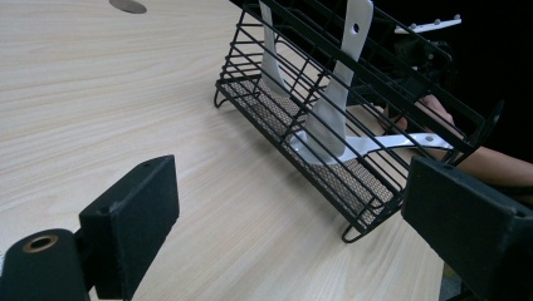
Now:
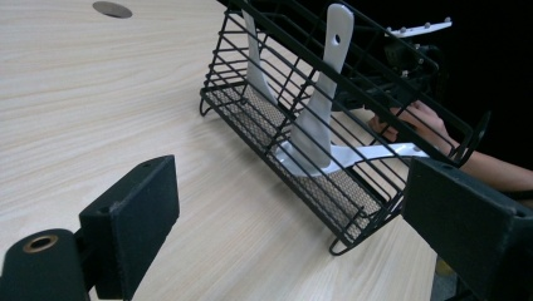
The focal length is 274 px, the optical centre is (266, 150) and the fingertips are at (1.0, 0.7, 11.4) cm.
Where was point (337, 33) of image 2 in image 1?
[355, 22]
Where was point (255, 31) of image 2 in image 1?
[272, 24]
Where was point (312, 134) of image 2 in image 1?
[328, 122]
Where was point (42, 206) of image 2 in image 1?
[69, 186]
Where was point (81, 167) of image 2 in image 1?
[104, 152]
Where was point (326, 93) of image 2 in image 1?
[342, 81]
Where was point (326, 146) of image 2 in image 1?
[341, 134]
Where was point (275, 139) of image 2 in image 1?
[291, 128]
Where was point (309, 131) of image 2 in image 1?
[325, 119]
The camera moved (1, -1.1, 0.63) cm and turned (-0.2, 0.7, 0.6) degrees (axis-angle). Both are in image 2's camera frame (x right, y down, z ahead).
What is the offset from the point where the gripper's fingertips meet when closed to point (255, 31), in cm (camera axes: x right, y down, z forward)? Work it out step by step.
Same point in image 1: (272, 24)
Lens distortion: small
Without the rotation = (272, 24) rotated by (0.2, -0.7, -0.6) degrees = (267, 23)
Disparity in x = 267 - 255 = 12 px
Pixels from centre = 267 - 266 = 1 px
Depth = (focal length × move right - pixels from centre × move ahead) / disparity = (274 × 1 - 1 × 0.63) / 12 = (274 - 0.63) / 12 = 273.37 / 12 = 22.8 cm
Right of the camera = (x - centre x) × depth / focal length = (255 - 266) × 22.8 / 274 = -0.9 cm
Down from the camera = (y - centre y) × depth / focal length = (31 - 150) × 22.8 / 274 = -9.9 cm
From the fingertips = (right, down, depth) - fingertips = (-0.9, -9.9, 22.8) - (1.0, 0.7, 11.4) = (-1.9, -10.6, 11.4) cm
Would closing now pinch that exact spot? no
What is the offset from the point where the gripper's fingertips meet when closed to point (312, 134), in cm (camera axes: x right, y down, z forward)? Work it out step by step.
Same point in image 1: (328, 122)
Lens distortion: small
Without the rotation = (328, 122) rotated by (0.2, -0.7, -0.6) degrees = (324, 120)
Disparity in y = 120 - 134 = -14 px
Pixels from centre = 120 - 150 = -30 px
Depth = (focal length × move down - pixels from centre × move ahead) / disparity = (274 × (-1.1) - (-30) × 0.63) / (-14) = (-301.4 - (-18.9)) / (-14) = -282.5 / (-14) = 20.2 cm
Right of the camera = (x - centre x) × depth / focal length = (312 - 266) × 20.2 / 274 = 3.4 cm
Down from the camera = (y - centre y) × depth / focal length = (134 - 150) × 20.2 / 274 = -1.2 cm
From the fingertips = (right, down, depth) - fingertips = (3.4, -1.2, 20.2) - (1.0, 0.7, 11.4) = (2.4, -1.9, 8.8) cm
Would closing now pinch that exact spot? no
